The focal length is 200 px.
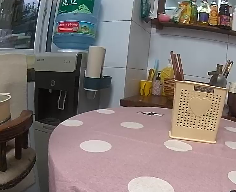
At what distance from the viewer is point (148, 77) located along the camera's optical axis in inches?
57.80

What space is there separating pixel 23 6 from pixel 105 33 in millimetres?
599

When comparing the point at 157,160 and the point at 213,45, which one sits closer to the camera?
the point at 157,160

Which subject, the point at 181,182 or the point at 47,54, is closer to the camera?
the point at 181,182

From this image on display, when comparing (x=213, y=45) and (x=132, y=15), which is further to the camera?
(x=213, y=45)

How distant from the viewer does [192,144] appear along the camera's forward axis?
458 mm

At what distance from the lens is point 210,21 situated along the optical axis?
1.219m

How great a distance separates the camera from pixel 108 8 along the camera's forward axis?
46.97 inches

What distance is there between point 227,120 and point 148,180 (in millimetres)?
677

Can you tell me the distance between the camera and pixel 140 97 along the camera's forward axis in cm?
126.1

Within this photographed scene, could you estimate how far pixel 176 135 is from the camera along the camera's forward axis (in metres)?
0.500

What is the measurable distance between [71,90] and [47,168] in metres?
0.543

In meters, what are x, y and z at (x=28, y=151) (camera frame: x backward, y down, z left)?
(-0.621, 0.178, 0.322)

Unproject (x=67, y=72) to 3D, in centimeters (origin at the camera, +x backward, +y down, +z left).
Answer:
(-100.3, -12.8, 26.3)

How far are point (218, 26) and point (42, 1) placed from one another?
3.889 ft

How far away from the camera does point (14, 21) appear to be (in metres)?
1.060

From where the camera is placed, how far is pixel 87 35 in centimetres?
108.6

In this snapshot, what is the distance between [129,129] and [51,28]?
99.1 cm

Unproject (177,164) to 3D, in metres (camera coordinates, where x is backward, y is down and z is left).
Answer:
(-0.348, 0.131, -0.115)

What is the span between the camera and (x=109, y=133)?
51.4cm

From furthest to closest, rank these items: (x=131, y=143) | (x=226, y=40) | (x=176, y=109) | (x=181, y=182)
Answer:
(x=226, y=40) → (x=176, y=109) → (x=131, y=143) → (x=181, y=182)

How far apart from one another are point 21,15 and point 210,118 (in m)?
1.237

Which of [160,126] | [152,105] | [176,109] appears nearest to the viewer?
[176,109]
